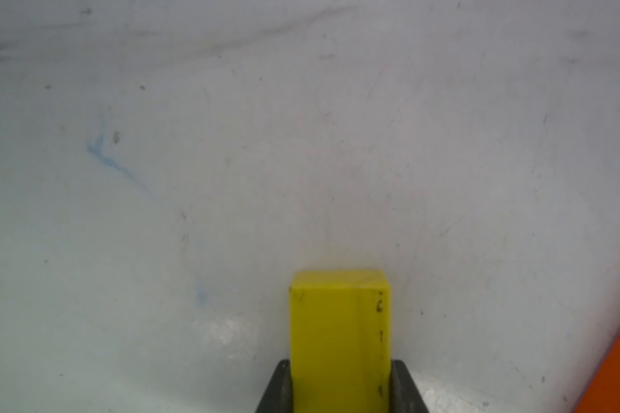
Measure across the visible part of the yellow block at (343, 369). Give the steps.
True size: about 2.7 cm
Edges: (291, 369), (390, 369)
Size in the image = 390 - 291 = 99 px
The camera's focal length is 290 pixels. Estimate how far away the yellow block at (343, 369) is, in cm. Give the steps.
Depth = focal length * true size / size in the image = 290 * 2.7 / 99 = 7.9 cm
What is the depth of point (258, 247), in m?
0.091
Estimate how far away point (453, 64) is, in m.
0.085
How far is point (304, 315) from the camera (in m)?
0.080
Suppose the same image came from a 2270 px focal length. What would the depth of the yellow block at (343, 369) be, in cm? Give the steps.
Depth = focal length * true size / size in the image = 2270 * 2.7 / 99 = 61.9 cm
